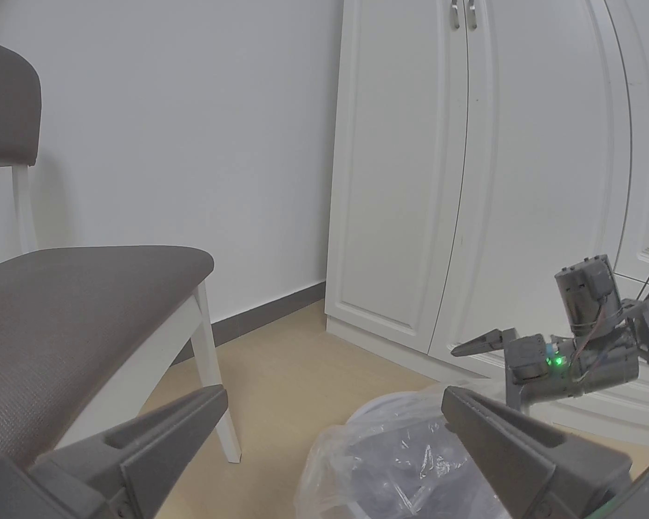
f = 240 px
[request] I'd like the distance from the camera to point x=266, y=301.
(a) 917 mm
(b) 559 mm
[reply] a
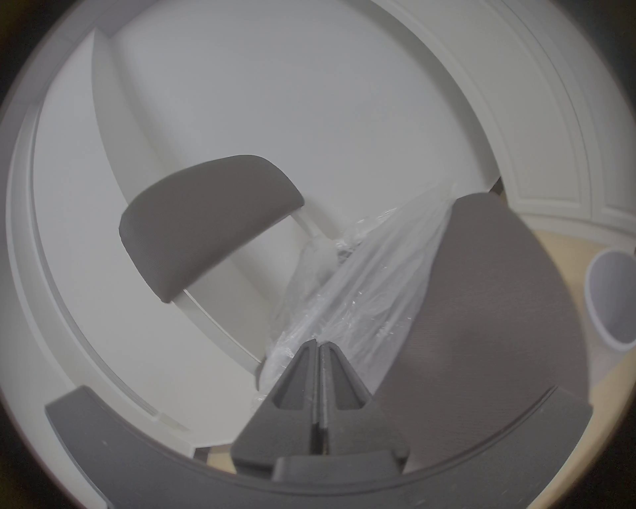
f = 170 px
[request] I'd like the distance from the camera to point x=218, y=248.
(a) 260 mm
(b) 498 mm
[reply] a
